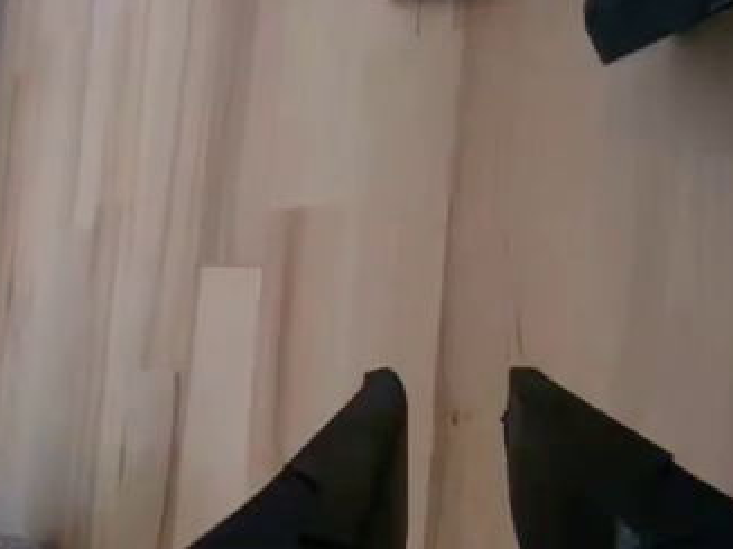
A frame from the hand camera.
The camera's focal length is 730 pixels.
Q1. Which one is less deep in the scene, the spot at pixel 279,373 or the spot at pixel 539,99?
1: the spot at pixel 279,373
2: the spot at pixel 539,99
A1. 2

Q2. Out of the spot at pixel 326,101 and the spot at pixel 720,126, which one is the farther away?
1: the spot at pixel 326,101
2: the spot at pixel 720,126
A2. 1

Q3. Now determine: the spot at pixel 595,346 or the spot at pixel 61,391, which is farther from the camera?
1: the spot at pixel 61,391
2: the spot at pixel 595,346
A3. 1

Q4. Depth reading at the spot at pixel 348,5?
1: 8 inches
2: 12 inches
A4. 2

